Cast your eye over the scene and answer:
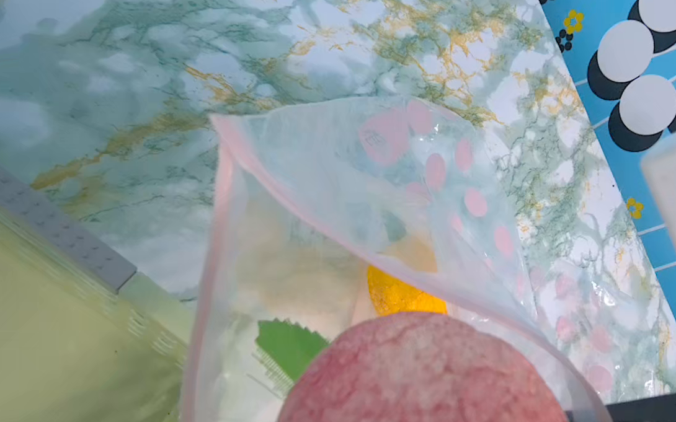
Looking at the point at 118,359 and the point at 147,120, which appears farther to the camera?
the point at 147,120

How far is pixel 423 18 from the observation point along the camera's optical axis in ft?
1.513

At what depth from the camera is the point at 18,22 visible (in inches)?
11.67

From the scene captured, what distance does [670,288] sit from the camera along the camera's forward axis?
55.2cm

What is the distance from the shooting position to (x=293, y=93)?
1.185 feet

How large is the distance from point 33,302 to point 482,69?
451mm

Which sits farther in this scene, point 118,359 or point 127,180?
point 127,180

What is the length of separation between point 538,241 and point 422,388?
0.416 m

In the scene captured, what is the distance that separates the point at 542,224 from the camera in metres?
0.444

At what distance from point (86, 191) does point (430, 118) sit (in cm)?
27.7

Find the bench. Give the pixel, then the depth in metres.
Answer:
(91, 35), 0.311 metres

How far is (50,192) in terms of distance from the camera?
272mm

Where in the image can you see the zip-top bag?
(355,176)

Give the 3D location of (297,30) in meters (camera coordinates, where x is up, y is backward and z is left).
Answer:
(0.148, -0.383, 0.031)

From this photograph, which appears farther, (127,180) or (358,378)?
(127,180)

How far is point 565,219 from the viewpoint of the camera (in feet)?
1.524

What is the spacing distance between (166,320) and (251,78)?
0.691ft

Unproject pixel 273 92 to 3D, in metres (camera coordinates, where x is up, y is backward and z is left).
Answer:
(0.089, -0.353, 0.047)

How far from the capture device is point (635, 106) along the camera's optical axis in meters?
0.553
